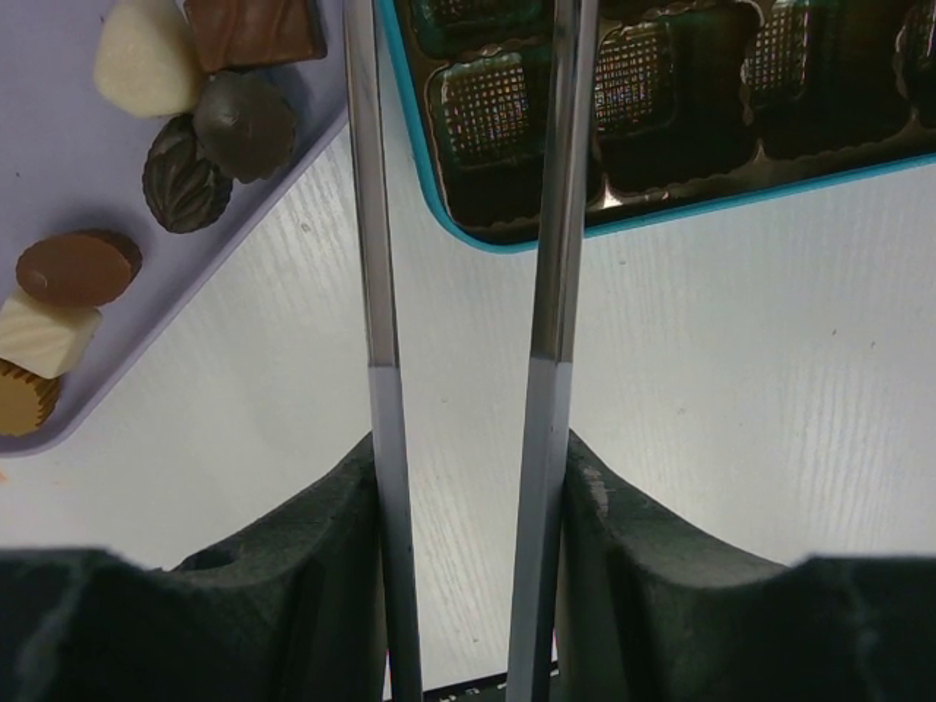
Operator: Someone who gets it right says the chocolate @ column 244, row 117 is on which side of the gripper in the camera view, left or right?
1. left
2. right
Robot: 1
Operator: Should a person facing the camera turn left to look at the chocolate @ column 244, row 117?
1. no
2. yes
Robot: 1
